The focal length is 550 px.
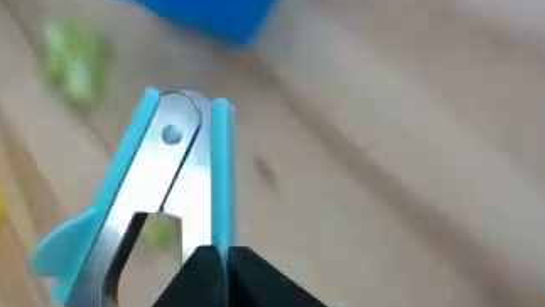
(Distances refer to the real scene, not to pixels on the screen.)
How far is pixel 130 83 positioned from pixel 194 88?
2.24 inches

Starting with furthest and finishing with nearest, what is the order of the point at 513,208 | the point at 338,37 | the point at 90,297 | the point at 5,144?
the point at 5,144 > the point at 338,37 > the point at 513,208 > the point at 90,297

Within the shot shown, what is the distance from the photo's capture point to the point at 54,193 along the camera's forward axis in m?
0.398

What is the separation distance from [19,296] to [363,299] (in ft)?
0.810

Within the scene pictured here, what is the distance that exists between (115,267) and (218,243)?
2.6cm

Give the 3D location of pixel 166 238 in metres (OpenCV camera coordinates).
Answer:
(-0.070, 0.056, 0.353)

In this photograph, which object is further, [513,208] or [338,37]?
[338,37]

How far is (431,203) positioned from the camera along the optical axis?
31.4cm

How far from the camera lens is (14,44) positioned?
0.471 meters

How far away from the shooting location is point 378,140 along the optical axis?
13.03 inches

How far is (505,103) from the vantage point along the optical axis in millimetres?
318

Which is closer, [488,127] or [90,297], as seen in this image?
[90,297]

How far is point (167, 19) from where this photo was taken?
16.25 inches

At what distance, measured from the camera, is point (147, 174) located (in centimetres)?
12.2

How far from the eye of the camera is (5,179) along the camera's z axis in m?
0.420

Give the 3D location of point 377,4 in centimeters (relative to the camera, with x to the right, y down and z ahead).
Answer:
(6.2, -9.1, 35.8)

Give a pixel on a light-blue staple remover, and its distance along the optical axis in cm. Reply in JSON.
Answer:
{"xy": [151, 203], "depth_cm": 12.0}

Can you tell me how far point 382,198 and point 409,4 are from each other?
0.392ft
